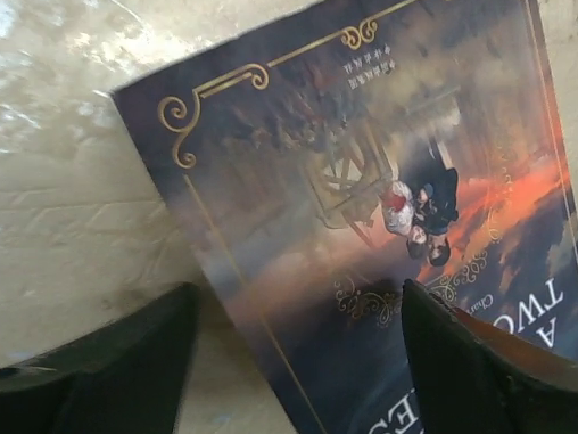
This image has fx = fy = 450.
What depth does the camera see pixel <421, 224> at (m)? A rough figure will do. 0.15 meters
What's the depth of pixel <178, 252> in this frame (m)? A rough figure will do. 0.15 meters
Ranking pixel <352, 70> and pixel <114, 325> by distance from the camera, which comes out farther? Pixel <352, 70>
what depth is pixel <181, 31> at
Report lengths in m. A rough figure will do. 0.14 meters
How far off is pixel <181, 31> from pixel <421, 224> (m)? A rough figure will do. 0.10 meters
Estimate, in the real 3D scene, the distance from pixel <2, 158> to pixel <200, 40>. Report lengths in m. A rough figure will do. 0.07 meters
